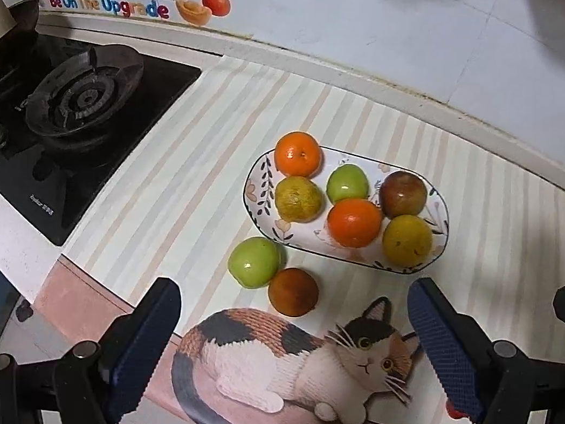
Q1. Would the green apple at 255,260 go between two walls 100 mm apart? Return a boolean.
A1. true

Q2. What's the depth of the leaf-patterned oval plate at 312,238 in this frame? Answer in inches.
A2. approx. 16.2 in

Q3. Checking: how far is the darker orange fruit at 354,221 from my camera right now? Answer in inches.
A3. approx. 14.5 in

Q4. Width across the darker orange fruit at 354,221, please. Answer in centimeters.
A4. approx. 6.2 cm

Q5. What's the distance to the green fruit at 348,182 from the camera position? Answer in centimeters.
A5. approx. 40.4 cm

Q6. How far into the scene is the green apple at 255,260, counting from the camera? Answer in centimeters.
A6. approx. 35.1 cm

